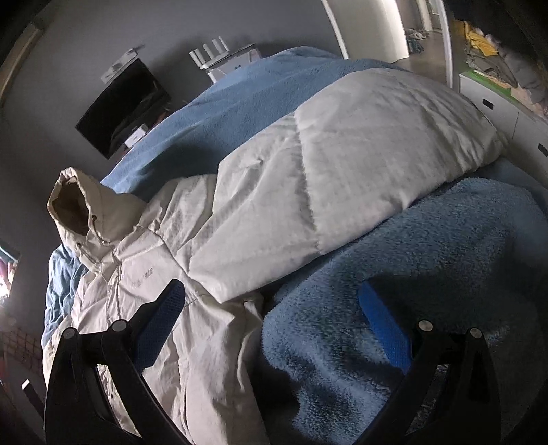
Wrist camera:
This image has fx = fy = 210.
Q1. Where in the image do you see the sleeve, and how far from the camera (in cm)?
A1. column 220, row 354, 12.2cm

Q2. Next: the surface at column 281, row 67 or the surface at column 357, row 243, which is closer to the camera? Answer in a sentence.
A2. Between the surface at column 281, row 67 and the surface at column 357, row 243, the one more in the foreground is the surface at column 357, row 243.

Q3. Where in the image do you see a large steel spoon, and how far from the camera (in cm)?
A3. I don't see a large steel spoon.

